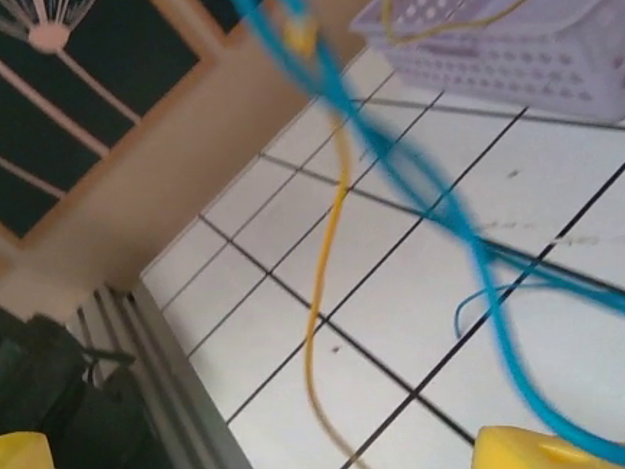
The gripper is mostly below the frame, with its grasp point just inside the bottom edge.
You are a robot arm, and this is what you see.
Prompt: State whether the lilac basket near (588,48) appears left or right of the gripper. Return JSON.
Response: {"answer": "right"}

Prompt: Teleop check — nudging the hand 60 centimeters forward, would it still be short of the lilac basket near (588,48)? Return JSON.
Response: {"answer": false}

